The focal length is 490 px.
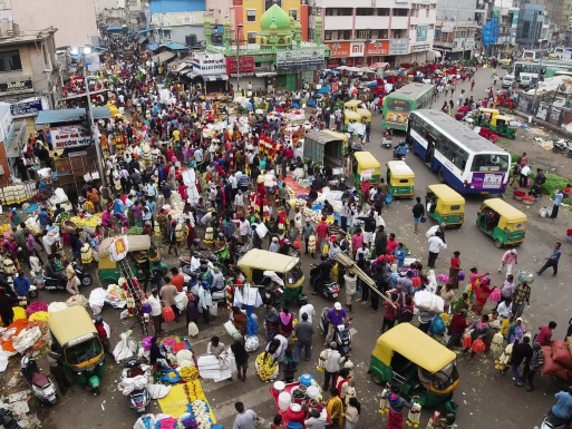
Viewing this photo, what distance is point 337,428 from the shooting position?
33.6ft

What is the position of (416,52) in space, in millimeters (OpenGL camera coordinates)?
(16526, 20517, -62742)

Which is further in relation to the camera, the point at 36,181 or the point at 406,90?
the point at 406,90

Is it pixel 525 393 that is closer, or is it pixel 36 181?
pixel 525 393

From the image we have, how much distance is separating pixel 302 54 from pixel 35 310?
35786mm

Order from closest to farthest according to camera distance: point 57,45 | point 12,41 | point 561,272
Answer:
point 561,272 → point 12,41 → point 57,45

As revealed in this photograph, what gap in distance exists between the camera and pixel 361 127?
1210 inches

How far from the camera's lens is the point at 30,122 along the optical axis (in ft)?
97.2

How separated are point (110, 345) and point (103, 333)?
1.01 metres

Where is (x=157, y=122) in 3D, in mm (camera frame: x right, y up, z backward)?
(-7986, 5760, -30235)

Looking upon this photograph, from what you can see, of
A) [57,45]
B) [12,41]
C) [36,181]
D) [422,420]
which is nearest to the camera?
[422,420]

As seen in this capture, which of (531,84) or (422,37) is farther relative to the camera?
(422,37)

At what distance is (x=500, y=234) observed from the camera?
59.0ft

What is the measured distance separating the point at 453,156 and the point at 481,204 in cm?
256

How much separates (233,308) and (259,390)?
2.19 meters

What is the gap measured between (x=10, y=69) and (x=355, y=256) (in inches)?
1029

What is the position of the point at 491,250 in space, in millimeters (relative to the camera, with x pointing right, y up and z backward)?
(7458, -1299, -18087)

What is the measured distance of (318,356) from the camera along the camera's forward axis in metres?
12.4

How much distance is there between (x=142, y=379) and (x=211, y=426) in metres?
1.77

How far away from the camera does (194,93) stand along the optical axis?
133ft

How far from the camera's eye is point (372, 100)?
41.2m

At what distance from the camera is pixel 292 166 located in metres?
25.1

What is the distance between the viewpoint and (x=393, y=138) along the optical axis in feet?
107
